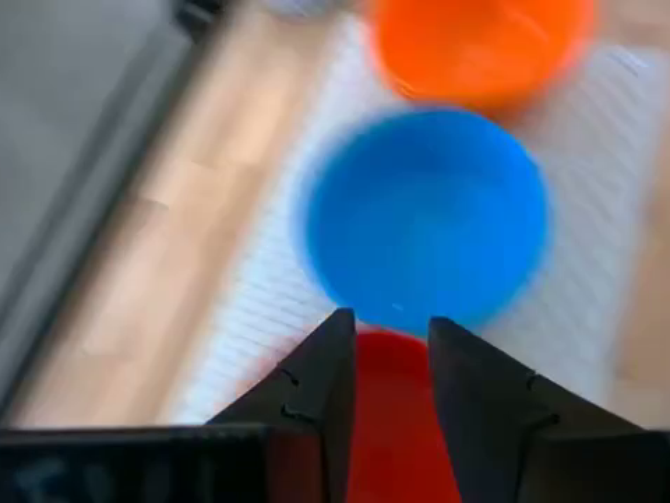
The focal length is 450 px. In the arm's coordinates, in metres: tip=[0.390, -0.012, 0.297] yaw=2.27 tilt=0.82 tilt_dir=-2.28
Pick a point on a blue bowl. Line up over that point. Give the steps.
Blue bowl: at (427, 221)
Going straight down, the gripper lands at: (418, 404)
Gap right in the picture ≈ 0.012 m
Gap up in the picture ≈ 0.103 m
Picture right, in the arm's axes = (cos(yaw), sin(yaw)) = (cos(2.27), sin(2.27)) = (-0.644, 0.765)
Picture up, in the arm's axes = (-sin(yaw), cos(yaw)) = (-0.765, -0.644)
Move = gap right · picture right + gap up · picture up = 0.012 · (-0.644, 0.765) + 0.103 · (-0.765, -0.644) = (-0.087, -0.057) m
New position = tip + move = (0.390, -0.012) + (-0.087, -0.057) = (0.303, -0.069) m
Length of the move = √((-0.087)² + (-0.057)²) = 0.104 m
Lined up to begin with (within 0.02 m)? 0.104 ≥ 0.02, so no
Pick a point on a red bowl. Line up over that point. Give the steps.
Red bowl: at (388, 418)
Going straight down, the gripper lands at: (418, 404)
Gap right in the picture ≈ -0.015 m
Gap up in the picture ≈ -0.006 m
Picture right, in the arm's axes = (cos(yaw), sin(yaw)) = (cos(2.27), sin(2.27)) = (-0.644, 0.765)
Picture up, in the arm's axes = (-sin(yaw), cos(yaw)) = (-0.765, -0.644)
Move = gap right · picture right + gap up · picture up = -0.015 · (-0.644, 0.765) + (-0.006) · (-0.765, -0.644) = (0.014, -0.008) m
New position = tip + move = (0.390, -0.012) + (0.014, -0.008) = (0.404, -0.020) m
Length of the move = √(0.014² + (-0.008)²) = 0.016 m
Lined up to begin with (within 0.02 m)? 0.016 < 0.02, so yes
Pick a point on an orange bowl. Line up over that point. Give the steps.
Orange bowl: at (480, 50)
Going straight down, the gripper lands at: (418, 404)
Gap right in the picture ≈ 0.056 m
Gap up in the picture ≈ 0.217 m
Picture right, in the arm's axes = (cos(yaw), sin(yaw)) = (cos(2.27), sin(2.27)) = (-0.644, 0.765)
Picture up, in the arm's axes = (-sin(yaw), cos(yaw)) = (-0.765, -0.644)
Move = gap right · picture right + gap up · picture up = 0.056 · (-0.644, 0.765) + 0.217 · (-0.765, -0.644) = (-0.202, -0.097) m
New position = tip + move = (0.390, -0.012) + (-0.202, -0.097) = (0.188, -0.109) m
Length of the move = √((-0.202)² + (-0.097)²) = 0.224 m
Lined up to begin with (within 0.02 m)? 0.224 ≥ 0.02, so no
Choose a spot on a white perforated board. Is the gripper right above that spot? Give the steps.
White perforated board: at (606, 182)
Going straight down, the gripper lands at: (418, 404)
Gap right in the picture ≈ 0.172 m
Gap up in the picture ≈ 0.199 m
Picture right, in the arm's axes = (cos(yaw), sin(yaw)) = (cos(2.27), sin(2.27)) = (-0.644, 0.765)
Picture up, in the arm's axes = (-sin(yaw), cos(yaw)) = (-0.765, -0.644)
Move = gap right · picture right + gap up · picture up = 0.172 · (-0.644, 0.765) + 0.199 · (-0.765, -0.644) = (-0.263, 0.003) m
New position = tip + move = (0.390, -0.012) + (-0.263, 0.003) = (0.127, -0.009) m
Length of the move = √((-0.263)² + 0.003²) = 0.263 m
Lined up (within 0.02 m)? 0.263 ≥ 0.02, so no
